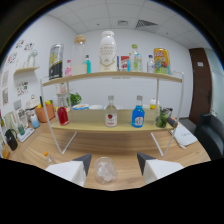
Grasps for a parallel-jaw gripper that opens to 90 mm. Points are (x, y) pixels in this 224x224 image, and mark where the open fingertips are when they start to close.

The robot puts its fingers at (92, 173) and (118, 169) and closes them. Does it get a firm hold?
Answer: Yes

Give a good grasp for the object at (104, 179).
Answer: [[91, 172], [119, 169]]

